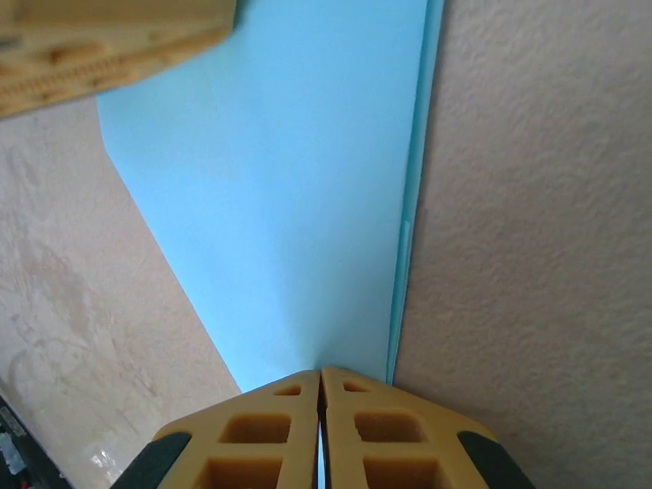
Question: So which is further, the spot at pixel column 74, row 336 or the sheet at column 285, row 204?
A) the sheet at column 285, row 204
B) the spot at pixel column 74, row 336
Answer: B)

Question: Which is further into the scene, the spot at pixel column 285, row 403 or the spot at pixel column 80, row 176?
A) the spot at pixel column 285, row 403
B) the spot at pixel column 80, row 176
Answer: B)

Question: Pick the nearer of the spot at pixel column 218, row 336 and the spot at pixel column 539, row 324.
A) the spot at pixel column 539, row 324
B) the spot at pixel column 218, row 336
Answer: A)

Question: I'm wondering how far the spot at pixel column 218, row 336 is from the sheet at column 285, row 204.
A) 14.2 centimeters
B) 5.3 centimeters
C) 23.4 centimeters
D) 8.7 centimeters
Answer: B)

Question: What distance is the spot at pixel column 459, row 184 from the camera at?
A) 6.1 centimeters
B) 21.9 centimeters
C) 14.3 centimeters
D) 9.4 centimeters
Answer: A)

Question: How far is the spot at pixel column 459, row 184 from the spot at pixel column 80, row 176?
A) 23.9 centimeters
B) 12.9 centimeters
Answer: B)

